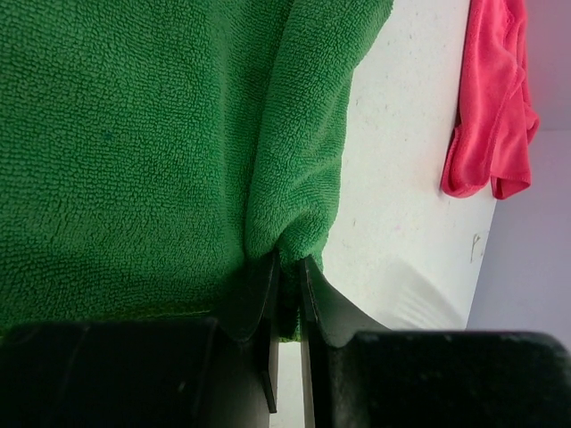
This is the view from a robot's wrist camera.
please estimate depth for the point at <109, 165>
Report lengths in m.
0.094 meters

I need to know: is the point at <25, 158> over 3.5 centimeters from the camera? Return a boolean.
True

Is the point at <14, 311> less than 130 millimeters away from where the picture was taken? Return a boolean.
True

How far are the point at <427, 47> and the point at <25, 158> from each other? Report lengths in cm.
29.7 centimeters

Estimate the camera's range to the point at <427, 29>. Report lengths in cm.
28.2 centimeters

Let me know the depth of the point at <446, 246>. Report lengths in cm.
41.5 centimeters

